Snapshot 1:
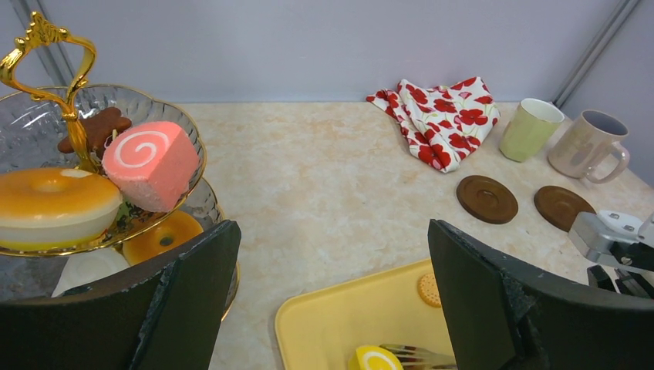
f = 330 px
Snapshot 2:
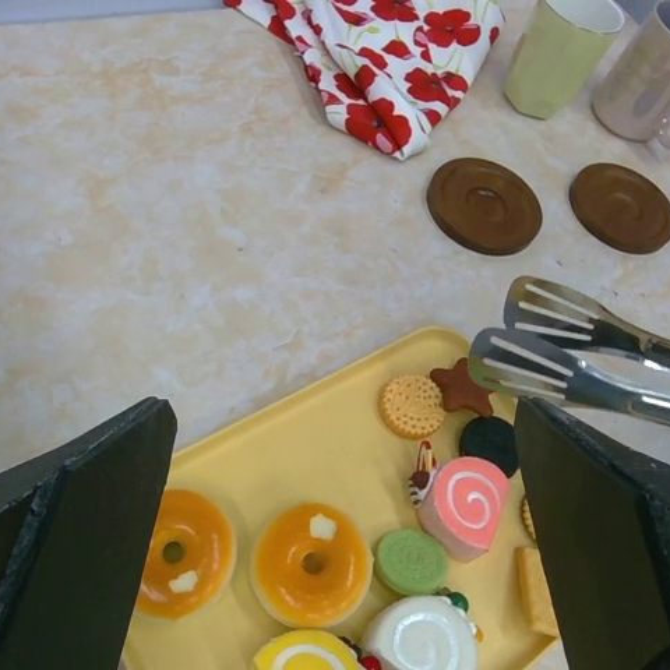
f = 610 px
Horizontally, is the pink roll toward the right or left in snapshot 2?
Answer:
right
